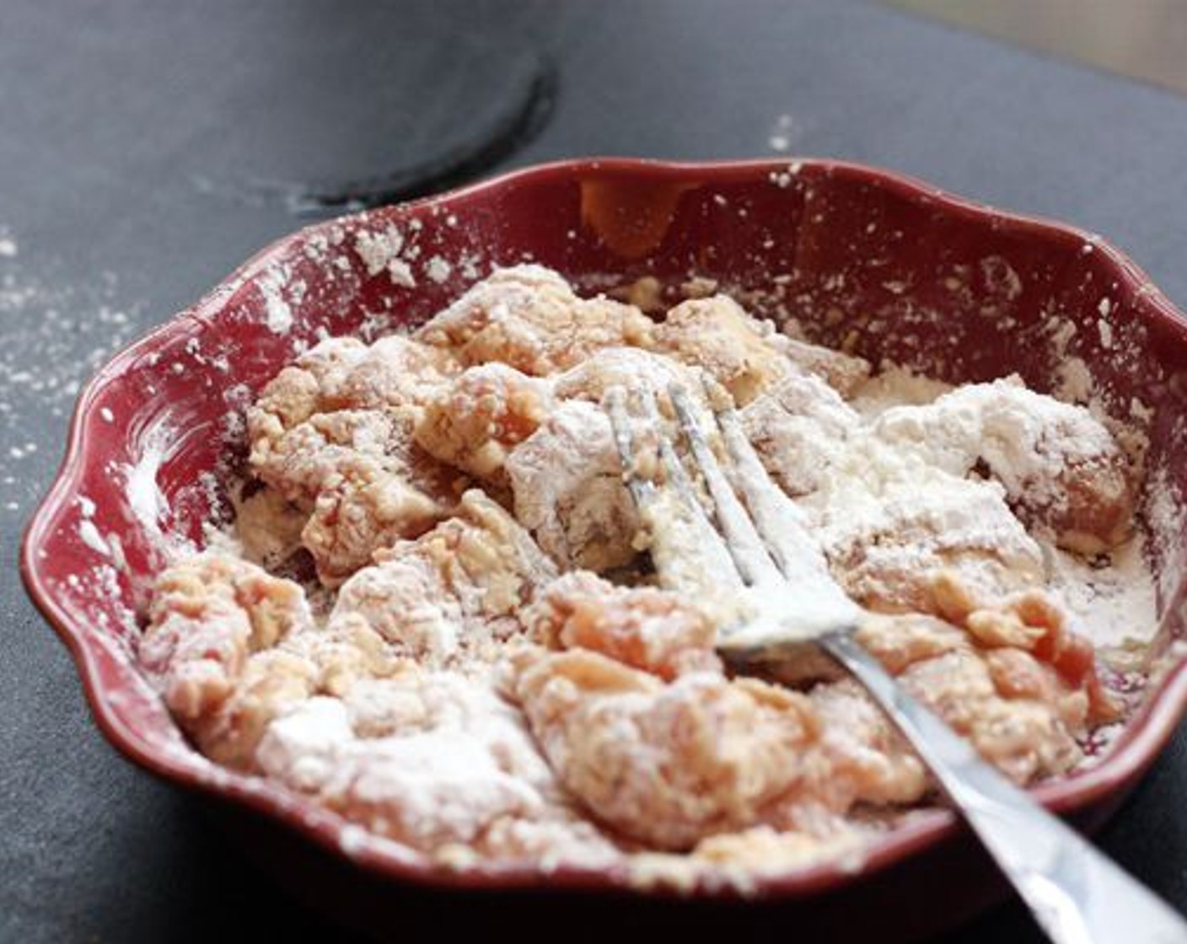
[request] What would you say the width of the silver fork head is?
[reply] 0.026 m
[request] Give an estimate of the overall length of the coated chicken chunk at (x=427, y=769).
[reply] 0.058 m
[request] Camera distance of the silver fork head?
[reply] 0.453 m
